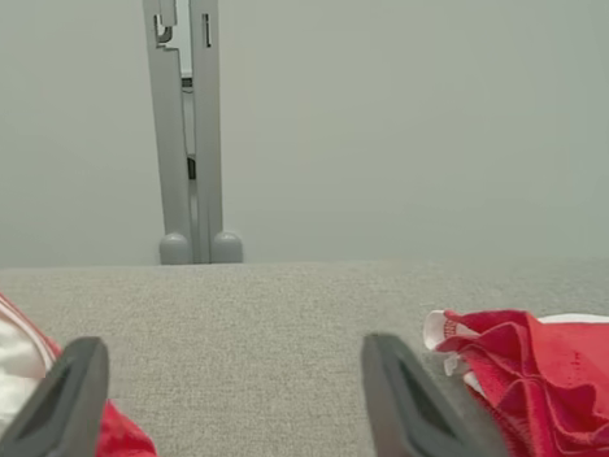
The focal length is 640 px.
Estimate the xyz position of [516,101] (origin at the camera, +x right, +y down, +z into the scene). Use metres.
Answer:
(0.242, -0.144, 0.807)

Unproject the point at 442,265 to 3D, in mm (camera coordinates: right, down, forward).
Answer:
(97, 28, 477)

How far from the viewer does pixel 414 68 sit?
78.0 centimetres

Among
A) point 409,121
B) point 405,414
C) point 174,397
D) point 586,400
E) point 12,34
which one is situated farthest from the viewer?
point 409,121

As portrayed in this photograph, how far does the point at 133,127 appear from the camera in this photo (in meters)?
0.770

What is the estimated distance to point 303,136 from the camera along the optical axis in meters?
0.796

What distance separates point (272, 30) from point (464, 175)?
0.294 meters

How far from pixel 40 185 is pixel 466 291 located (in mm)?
565

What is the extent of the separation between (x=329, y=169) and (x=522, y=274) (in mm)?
379

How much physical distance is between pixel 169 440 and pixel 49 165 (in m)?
0.588

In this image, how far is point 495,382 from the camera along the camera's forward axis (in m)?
0.271

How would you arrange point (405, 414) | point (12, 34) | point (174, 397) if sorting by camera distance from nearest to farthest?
1. point (405, 414)
2. point (174, 397)
3. point (12, 34)

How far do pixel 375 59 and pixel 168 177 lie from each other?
0.919 feet

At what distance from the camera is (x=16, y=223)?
0.796 m

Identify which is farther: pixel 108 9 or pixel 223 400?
pixel 108 9

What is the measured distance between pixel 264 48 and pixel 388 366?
0.696 metres

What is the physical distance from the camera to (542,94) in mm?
806

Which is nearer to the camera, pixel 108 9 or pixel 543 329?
pixel 543 329

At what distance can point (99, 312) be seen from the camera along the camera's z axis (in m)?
0.381

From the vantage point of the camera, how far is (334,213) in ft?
2.753

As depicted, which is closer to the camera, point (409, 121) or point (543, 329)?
point (543, 329)

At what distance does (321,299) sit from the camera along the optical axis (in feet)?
1.362

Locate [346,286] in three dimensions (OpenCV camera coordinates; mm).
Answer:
(27, 40, 437)
